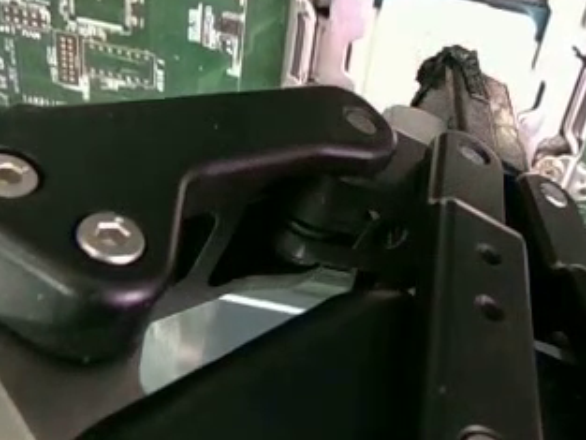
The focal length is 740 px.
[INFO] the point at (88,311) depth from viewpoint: 7.3 cm
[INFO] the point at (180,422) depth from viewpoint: 6.8 cm
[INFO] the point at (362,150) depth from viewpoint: 10.9 cm
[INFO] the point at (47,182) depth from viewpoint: 8.1 cm
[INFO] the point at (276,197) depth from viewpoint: 11.0 cm
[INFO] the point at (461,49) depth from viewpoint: 16.1 cm
